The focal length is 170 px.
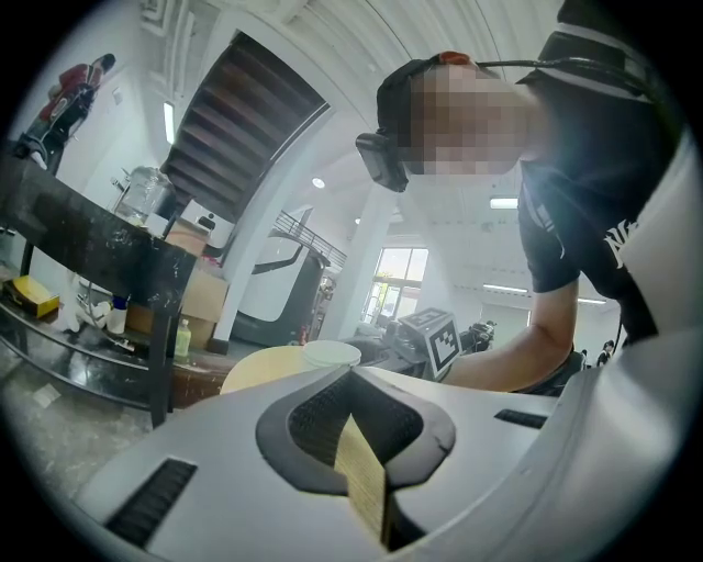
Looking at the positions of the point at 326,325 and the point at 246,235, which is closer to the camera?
the point at 246,235

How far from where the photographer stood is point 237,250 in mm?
1115

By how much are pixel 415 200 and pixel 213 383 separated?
2.994m

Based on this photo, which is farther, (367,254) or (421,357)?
(367,254)

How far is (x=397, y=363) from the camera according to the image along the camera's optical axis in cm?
18.8

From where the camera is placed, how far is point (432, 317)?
21.7 centimetres

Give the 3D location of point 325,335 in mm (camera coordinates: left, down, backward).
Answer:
(230, 443, -1393)

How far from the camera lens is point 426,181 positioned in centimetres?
198.5

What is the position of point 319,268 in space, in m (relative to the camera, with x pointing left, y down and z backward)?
(0.330, -0.160, -1.627)

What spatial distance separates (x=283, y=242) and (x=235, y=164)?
4.597 feet

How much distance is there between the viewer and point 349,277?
1469 millimetres

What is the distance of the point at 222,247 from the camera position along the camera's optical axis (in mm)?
1333

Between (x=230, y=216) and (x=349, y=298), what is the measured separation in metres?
1.401

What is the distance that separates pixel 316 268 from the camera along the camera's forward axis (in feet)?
5.280

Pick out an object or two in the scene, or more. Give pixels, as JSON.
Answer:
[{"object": "table", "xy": [258, 368]}, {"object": "cup", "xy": [331, 355]}]

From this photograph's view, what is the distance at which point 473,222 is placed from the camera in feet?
7.597

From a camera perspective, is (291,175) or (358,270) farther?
(358,270)

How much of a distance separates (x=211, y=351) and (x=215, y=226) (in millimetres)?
1109
